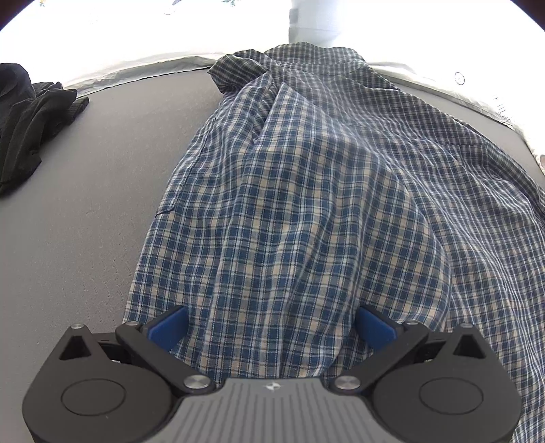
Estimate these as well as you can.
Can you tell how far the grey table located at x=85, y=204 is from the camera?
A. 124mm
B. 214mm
B. 214mm
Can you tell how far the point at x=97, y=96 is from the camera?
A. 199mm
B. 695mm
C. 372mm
C. 372mm
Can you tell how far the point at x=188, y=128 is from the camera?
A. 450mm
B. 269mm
B. 269mm
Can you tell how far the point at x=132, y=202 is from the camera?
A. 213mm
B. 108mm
A. 213mm
